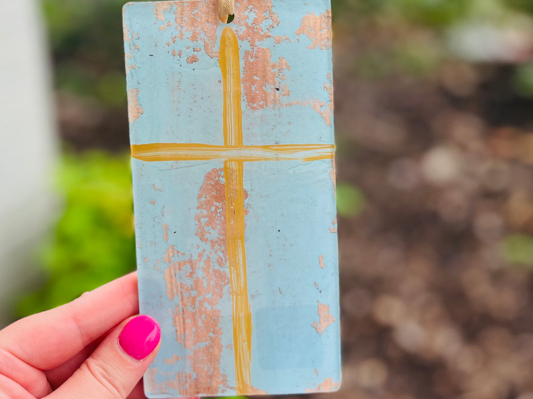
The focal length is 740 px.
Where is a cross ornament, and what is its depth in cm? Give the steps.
Pixel: (233, 190)
Edges: (228, 26), (243, 392)
Size in the image = sqrt((243 - 228)^2 + (392 - 26)^2) = 366 px
Physical size: about 13.9 cm
Distance = focal length * physical size / size in the image = 740 * 13.9 / 366 = 28.1 cm
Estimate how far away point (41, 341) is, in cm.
30.5
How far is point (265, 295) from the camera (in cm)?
29.0
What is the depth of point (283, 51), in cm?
27.5
